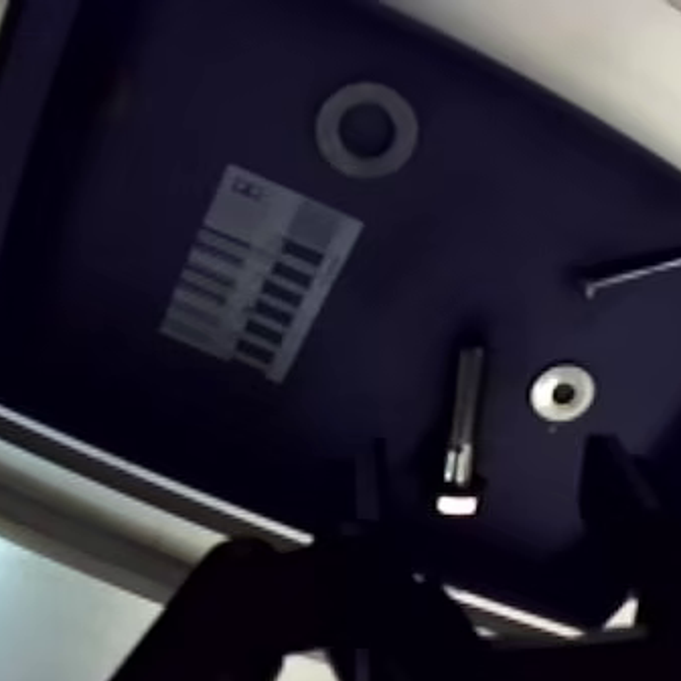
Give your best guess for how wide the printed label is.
Somewhere near 3.5 cm.

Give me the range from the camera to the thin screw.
The thin screw sits about 18.6 cm away.

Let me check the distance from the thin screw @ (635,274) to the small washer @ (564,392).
Estimated: 3.9 cm.

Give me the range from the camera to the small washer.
Depth: 20.7 cm.

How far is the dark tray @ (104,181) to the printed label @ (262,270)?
My estimate is 4.6 cm.

